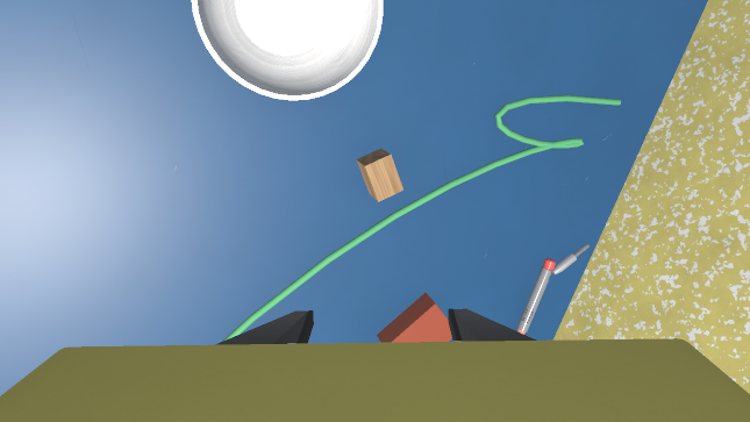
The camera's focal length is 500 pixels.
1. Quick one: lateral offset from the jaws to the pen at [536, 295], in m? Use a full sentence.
The lateral offset of the pen at [536, 295] from the gripper fingertips is 0.134 m right.
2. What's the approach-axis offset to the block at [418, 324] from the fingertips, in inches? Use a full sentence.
Depth-wise, along the approach, the block at [418, 324] lies in front of the fingers by 8.8 in.
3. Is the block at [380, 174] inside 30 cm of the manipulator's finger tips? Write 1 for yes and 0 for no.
1
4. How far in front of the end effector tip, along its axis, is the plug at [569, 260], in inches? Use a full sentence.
Only counting the approach direction, the plug at [569, 260] is forward of the fingertip plane by 11.3 in.
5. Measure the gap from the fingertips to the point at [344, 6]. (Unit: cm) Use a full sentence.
Measured from the fingertips, the point at [344, 6] is 22.6 cm away.
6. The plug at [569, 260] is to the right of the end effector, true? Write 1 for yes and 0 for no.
1
